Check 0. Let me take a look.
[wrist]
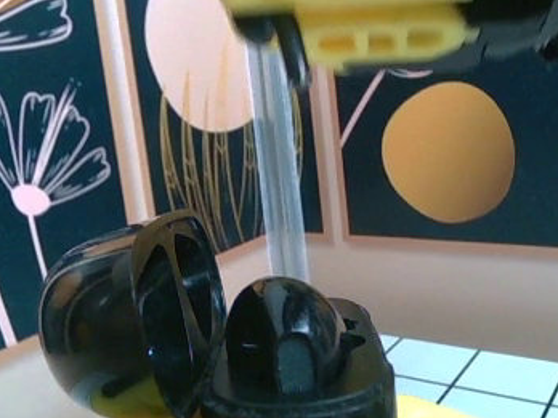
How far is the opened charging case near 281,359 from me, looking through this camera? 7 centimeters
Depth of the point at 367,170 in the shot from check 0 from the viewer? 87 centimeters
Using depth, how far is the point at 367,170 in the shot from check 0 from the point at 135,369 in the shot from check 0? 82 centimeters
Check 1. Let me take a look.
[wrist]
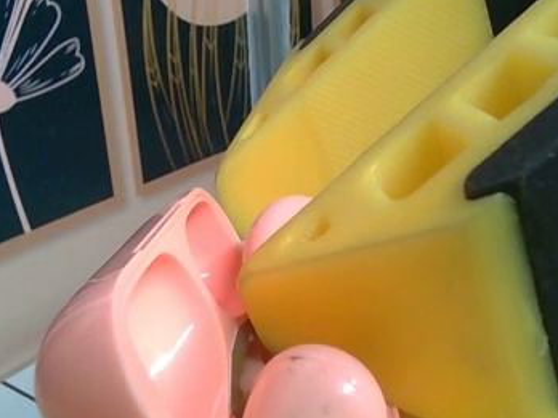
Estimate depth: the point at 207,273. 9 centimeters
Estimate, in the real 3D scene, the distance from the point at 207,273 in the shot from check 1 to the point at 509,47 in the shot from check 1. 5 centimeters
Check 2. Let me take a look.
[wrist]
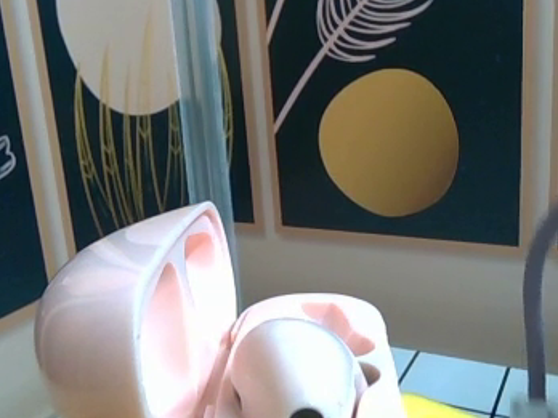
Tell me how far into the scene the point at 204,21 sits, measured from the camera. 82 centimeters
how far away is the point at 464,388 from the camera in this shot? 65 centimeters
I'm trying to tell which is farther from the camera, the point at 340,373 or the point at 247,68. the point at 247,68
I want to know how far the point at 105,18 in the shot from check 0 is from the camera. 70 centimeters
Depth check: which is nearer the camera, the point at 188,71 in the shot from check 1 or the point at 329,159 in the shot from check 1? the point at 329,159 in the shot from check 1
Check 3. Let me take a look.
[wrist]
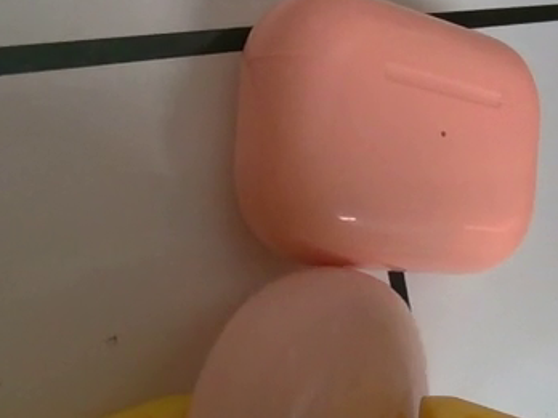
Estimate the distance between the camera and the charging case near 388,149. 10 centimeters
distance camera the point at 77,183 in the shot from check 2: 70 centimeters
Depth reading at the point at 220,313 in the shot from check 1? 8 centimeters
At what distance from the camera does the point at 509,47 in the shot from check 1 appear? 7 centimeters
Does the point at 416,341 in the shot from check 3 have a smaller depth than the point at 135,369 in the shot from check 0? no
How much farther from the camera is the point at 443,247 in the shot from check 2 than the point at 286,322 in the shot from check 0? 69 centimeters
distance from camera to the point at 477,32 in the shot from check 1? 11 centimeters
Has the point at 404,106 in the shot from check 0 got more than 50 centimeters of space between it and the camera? yes
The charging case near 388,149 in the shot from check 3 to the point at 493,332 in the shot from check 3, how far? 6 centimeters
